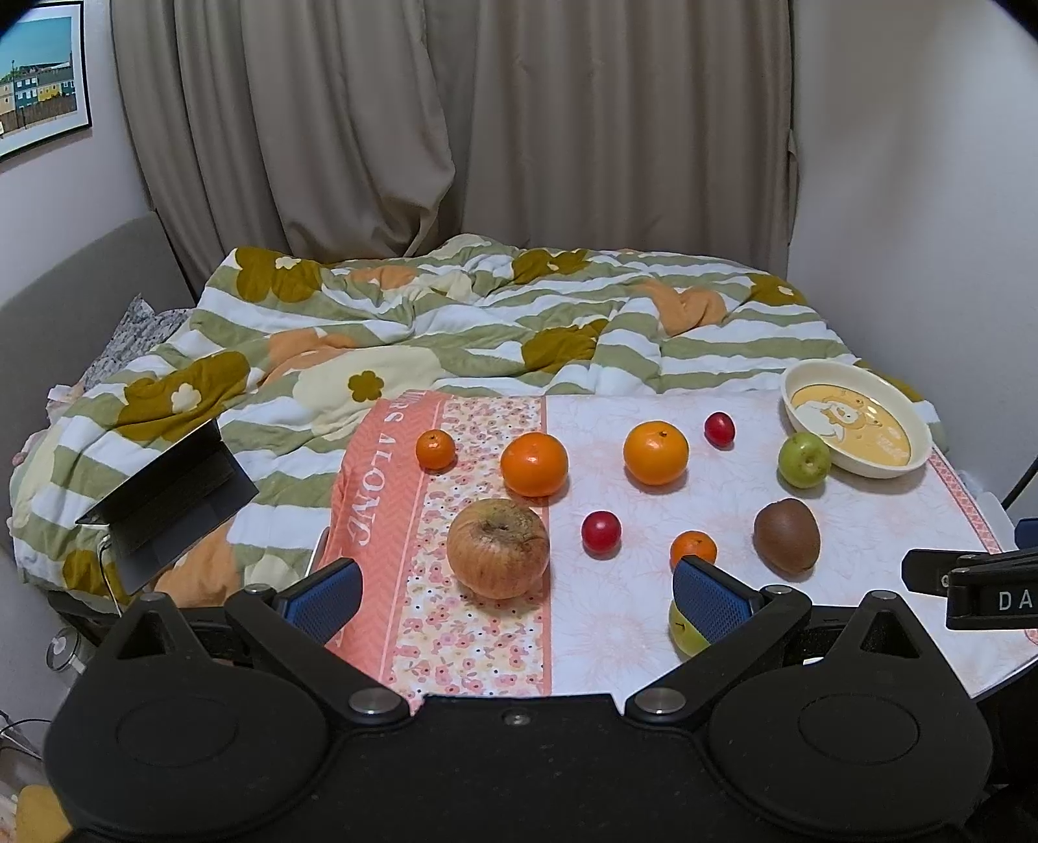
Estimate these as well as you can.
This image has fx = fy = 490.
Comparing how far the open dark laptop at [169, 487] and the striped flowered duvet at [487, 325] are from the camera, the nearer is the open dark laptop.
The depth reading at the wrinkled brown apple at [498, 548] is 0.309 m.
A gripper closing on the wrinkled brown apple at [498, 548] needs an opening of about 0.071 m.
